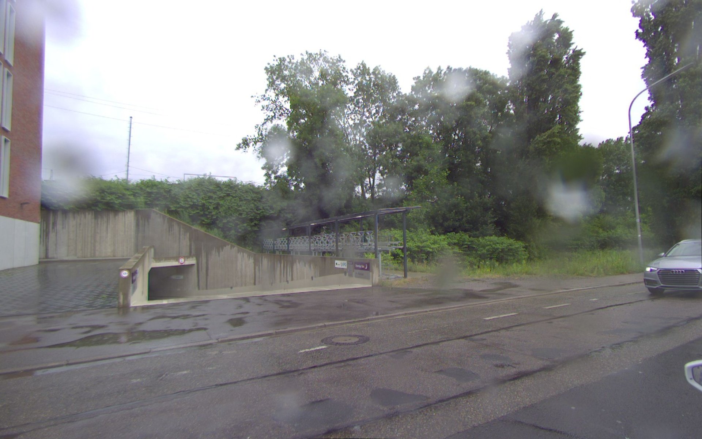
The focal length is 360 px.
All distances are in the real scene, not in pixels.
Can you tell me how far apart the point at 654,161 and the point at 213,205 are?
127 feet

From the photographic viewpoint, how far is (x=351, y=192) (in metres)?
35.1

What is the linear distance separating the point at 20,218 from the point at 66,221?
37.2ft

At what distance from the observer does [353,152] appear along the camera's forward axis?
1533 inches

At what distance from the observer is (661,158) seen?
1076 inches

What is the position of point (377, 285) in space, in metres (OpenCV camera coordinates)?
(0.92, 2.31, 13.57)

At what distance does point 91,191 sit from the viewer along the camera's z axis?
31816mm

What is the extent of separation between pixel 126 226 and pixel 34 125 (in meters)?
11.6

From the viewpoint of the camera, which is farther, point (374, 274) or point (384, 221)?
point (384, 221)

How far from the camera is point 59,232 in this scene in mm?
30458

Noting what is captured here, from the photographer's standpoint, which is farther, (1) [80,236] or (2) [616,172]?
(2) [616,172]

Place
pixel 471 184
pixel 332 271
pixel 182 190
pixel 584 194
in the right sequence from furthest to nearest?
pixel 584 194 > pixel 471 184 > pixel 182 190 > pixel 332 271

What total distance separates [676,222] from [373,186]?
100 feet

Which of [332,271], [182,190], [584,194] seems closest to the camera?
[332,271]

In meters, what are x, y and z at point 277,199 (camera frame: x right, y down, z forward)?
(-6.44, -1.83, 30.38)

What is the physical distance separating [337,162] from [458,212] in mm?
14763

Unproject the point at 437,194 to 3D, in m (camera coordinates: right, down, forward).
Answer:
(9.28, -2.91, 40.12)

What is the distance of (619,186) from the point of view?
228 ft

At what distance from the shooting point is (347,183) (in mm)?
33240

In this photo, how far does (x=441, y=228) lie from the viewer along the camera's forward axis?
36.5 meters

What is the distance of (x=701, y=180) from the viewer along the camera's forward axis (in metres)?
26.0

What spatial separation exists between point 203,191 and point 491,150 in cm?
3701

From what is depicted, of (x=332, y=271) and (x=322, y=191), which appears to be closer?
(x=332, y=271)
